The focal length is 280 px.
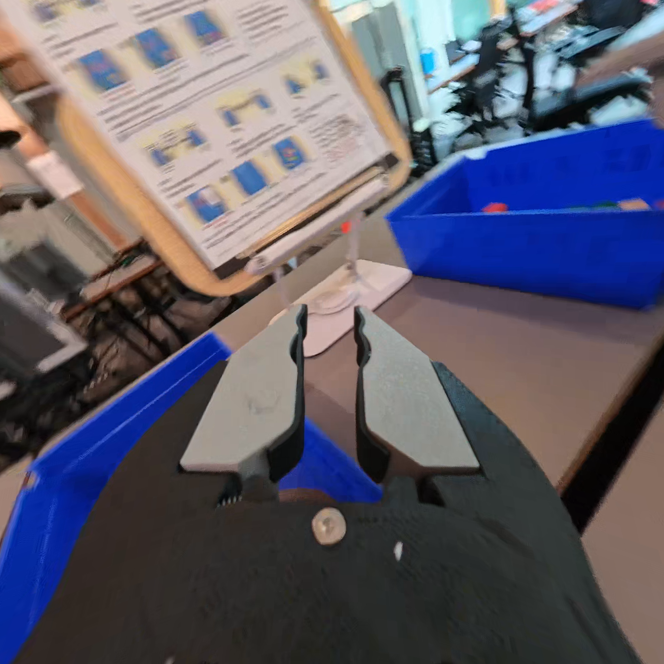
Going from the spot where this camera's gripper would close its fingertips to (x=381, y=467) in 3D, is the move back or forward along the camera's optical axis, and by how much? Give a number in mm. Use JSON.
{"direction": "back", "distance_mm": 81}

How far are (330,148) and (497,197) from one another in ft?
0.976

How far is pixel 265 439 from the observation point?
0.226 feet

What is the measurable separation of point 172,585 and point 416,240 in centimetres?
40.0

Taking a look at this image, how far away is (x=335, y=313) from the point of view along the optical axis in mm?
444

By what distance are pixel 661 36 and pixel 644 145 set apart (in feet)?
0.673

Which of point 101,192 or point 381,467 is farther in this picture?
point 101,192

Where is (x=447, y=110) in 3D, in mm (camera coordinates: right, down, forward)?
(1349, -2594, 3258)

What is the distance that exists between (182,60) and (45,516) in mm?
455

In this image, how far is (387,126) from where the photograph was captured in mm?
369

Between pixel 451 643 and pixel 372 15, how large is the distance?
1.007 meters

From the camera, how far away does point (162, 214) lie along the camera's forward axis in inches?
11.18

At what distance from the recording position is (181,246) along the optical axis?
0.290 meters

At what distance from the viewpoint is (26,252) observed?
1.442 metres

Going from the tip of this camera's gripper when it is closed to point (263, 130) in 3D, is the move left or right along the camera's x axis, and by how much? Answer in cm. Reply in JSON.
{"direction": "left", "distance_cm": 7.7}

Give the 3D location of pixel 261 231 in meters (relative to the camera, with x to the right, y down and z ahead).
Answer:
(-0.080, -0.114, 0.316)

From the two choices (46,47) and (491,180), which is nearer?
(46,47)

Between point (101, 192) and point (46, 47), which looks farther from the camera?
point (101, 192)

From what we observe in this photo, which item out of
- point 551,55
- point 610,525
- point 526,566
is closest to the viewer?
point 526,566

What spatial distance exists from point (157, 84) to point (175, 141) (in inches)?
2.12

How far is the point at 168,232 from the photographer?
0.286m

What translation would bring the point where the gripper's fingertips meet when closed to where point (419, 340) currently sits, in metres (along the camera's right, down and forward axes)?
(0.106, 0.026, 0.183)

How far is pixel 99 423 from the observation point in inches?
11.41

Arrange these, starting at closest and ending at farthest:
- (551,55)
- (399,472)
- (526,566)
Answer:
(526,566) → (399,472) → (551,55)

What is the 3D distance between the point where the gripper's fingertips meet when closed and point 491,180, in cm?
45.5

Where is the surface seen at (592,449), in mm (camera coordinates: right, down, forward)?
(183, 83, 196)

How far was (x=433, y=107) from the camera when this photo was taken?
4050 millimetres
